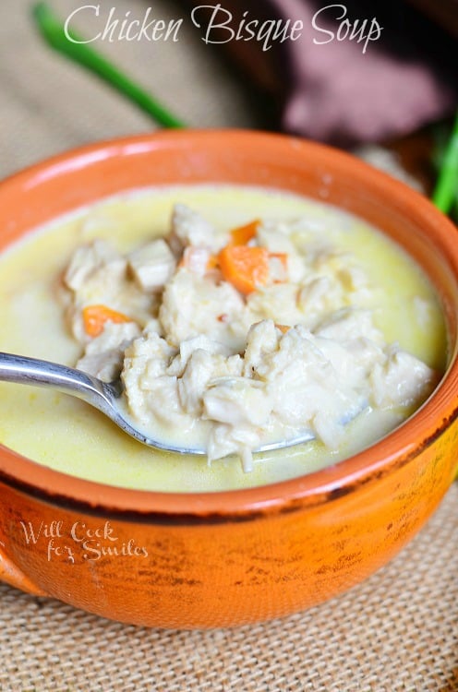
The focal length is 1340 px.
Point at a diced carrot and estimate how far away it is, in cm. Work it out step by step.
Position in the image: (245, 267)
Opposite edges: (220, 252), (267, 280)
Apparent size = √((267 − 220)² + (280 − 252)²) = 55 px
Physical size ≈ 1.4 cm
Distance = focal length × physical size ÷ apparent size = 1340 × 1.4 ÷ 55 = 34.1 cm
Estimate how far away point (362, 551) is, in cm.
29.8
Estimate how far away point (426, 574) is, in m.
0.34
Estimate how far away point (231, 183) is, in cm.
40.0
